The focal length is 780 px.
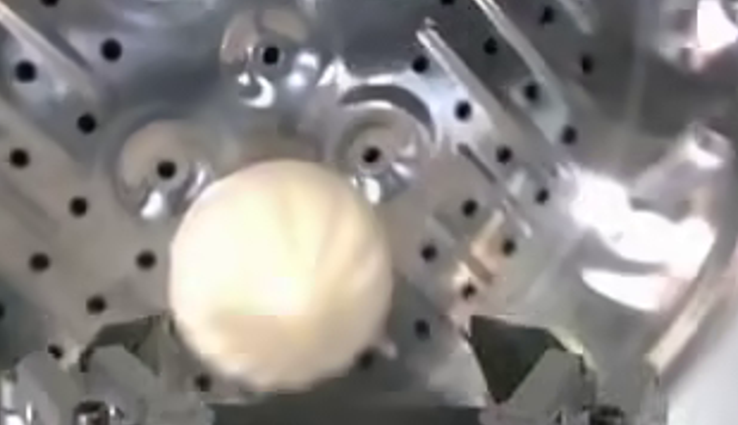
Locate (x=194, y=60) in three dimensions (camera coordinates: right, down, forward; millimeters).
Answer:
(-62, -54, 270)

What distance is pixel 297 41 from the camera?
28.1 centimetres

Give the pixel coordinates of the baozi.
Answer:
[278, 275]

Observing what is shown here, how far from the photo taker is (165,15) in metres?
0.261

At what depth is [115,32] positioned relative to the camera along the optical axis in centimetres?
25.7

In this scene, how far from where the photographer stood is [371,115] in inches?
11.64

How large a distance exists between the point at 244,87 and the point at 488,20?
0.095 m

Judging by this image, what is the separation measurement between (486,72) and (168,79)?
0.394ft

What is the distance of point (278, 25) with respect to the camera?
0.908ft

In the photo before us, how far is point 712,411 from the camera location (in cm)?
60.0

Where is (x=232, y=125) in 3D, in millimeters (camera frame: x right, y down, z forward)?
(-50, -32, 282)

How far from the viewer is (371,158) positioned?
11.85 inches

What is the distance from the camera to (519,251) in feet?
1.039
